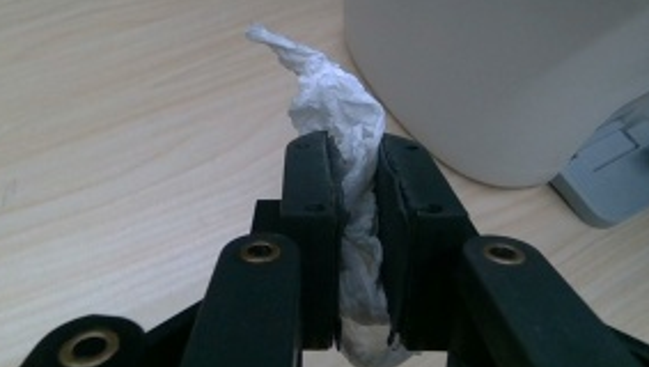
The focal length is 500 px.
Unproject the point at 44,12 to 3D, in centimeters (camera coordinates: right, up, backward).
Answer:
(-20.1, 12.2, -34.2)

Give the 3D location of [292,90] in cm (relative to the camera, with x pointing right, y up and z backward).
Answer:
(-2.0, 5.8, -30.6)

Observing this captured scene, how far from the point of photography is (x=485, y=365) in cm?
7.2

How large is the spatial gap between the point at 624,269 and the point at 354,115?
20.4cm

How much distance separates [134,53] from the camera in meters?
0.321

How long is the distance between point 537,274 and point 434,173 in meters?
0.028

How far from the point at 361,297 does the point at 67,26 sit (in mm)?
333

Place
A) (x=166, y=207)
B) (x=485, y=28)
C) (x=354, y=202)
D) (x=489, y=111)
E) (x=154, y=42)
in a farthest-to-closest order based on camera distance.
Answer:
(x=154, y=42)
(x=166, y=207)
(x=489, y=111)
(x=485, y=28)
(x=354, y=202)

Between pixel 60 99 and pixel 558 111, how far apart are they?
27.5 cm

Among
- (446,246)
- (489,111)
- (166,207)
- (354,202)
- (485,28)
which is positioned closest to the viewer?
(446,246)

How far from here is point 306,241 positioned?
7.9 centimetres

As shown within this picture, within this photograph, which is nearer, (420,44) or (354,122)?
(354,122)

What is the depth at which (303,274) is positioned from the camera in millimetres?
80

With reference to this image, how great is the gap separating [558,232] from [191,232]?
0.186 meters

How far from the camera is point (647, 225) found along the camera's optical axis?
261 mm

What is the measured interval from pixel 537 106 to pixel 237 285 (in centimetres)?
18.3

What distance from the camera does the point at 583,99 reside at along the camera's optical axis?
202 millimetres

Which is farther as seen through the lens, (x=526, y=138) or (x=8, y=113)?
(x=8, y=113)

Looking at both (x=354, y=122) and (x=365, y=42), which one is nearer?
(x=354, y=122)

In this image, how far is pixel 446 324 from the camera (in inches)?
3.26

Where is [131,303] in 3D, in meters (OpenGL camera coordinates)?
(-0.090, -0.056, -0.232)

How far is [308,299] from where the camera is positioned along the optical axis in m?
0.081

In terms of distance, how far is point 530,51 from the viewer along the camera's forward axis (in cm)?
18.9
